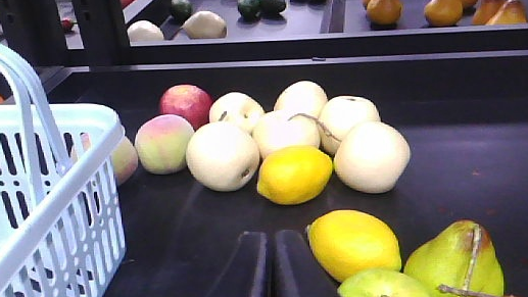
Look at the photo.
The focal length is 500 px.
> Is the lemon near (296,171) inside 20 cm of the manipulator's finger tips?
No
> how much distance between gripper fingers and the basket
Tell me briefly.
I estimate 25.1 cm.
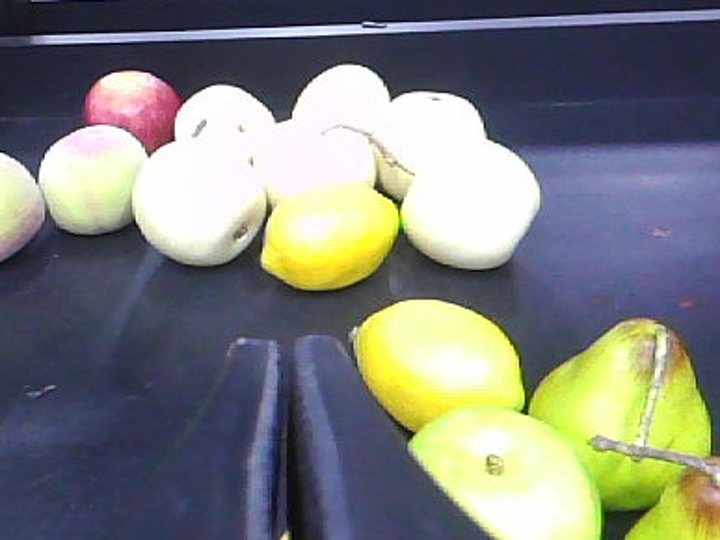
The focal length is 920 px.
> Is the lemon near (326,239) inside 70 cm of the manipulator's finger tips?
Yes
